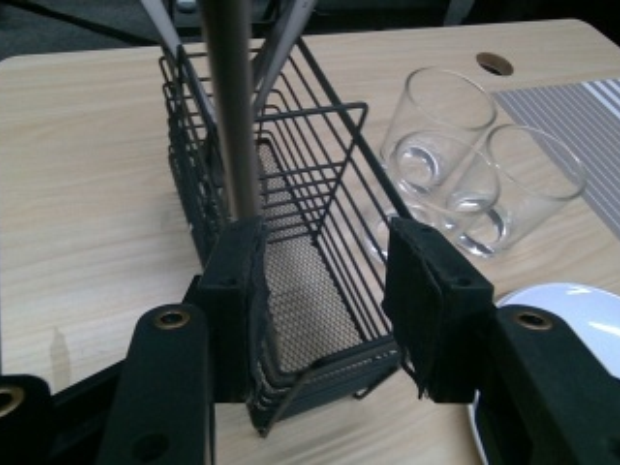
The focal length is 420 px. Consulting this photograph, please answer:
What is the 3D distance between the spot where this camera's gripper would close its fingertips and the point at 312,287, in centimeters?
19.5

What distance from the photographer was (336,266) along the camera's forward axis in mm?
320

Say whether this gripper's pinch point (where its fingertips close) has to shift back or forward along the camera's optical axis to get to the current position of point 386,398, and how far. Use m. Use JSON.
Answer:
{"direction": "forward", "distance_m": 0.158}

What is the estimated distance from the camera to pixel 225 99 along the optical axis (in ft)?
0.299

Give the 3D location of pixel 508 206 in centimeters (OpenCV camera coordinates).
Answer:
(14.0, -1.9, 30.3)

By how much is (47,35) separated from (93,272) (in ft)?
4.817

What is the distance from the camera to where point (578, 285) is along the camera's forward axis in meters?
0.326

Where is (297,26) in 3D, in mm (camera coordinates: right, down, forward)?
(-8, -120, 244)

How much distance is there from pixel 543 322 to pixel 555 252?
349mm

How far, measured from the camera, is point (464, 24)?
1.671 metres

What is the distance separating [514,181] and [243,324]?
0.863 ft

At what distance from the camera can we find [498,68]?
0.537 meters

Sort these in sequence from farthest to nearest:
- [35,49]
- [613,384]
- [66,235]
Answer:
[35,49] → [66,235] → [613,384]

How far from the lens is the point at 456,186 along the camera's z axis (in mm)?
320

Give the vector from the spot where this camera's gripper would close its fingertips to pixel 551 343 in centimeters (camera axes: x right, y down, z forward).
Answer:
(3.2, 1.0, -4.8)

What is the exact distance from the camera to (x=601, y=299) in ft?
1.071

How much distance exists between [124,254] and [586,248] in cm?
38.8

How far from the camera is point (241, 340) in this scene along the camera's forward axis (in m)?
0.075

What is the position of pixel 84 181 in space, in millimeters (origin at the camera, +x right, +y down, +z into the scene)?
(-175, -40, 317)

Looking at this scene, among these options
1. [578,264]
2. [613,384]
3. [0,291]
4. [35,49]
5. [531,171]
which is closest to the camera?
[613,384]

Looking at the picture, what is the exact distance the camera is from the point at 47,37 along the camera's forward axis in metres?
1.350

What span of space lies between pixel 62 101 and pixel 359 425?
0.356m

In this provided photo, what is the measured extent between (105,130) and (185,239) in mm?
131

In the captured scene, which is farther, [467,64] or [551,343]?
[467,64]

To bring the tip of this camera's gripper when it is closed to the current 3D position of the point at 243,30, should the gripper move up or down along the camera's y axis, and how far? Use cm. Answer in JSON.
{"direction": "up", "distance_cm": 4.6}

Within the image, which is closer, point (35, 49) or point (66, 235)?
point (66, 235)

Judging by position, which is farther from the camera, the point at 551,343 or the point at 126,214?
the point at 126,214
